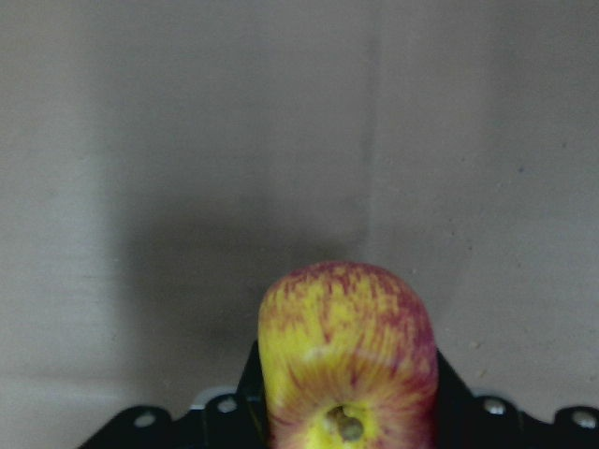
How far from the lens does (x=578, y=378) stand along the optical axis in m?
0.19

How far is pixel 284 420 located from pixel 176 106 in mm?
122

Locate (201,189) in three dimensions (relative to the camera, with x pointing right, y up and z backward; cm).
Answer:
(-4.3, 1.4, -17.9)

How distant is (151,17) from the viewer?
165 millimetres

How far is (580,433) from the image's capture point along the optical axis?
94mm

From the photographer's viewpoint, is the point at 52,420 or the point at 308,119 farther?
the point at 52,420

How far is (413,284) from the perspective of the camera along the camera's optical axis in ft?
0.61

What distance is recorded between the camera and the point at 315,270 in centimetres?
13.5

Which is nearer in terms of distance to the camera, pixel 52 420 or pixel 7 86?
pixel 7 86

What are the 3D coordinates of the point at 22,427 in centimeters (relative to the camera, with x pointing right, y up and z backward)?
(-13.6, -9.7, -20.6)

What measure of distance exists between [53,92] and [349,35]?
4.63 inches

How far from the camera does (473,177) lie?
0.17m

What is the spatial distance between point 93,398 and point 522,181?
0.695 feet

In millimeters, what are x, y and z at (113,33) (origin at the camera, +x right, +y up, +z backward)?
(-74, 73, -166)

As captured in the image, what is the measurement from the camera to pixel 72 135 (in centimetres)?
17.5

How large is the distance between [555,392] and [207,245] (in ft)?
0.55

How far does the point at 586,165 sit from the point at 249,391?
0.15m

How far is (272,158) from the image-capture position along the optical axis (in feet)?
0.57

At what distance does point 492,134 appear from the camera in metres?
0.17

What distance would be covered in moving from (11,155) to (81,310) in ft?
0.23
